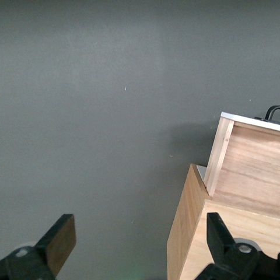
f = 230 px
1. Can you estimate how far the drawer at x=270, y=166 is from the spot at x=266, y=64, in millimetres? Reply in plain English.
The estimated distance from the drawer at x=270, y=166 to the spot at x=266, y=64 is 246mm.
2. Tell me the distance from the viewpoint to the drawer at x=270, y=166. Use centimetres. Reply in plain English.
The range from the camera to the drawer at x=270, y=166 is 43.6cm.
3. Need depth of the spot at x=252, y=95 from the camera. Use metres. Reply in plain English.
Looking through the camera, the spot at x=252, y=95 is about 0.532m away.
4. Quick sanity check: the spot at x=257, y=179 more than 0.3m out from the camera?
Yes
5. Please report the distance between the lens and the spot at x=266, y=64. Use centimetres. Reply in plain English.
The camera is separated from the spot at x=266, y=64 by 51.2cm.
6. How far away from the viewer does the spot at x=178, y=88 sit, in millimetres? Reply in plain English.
The camera is separated from the spot at x=178, y=88 by 545mm.
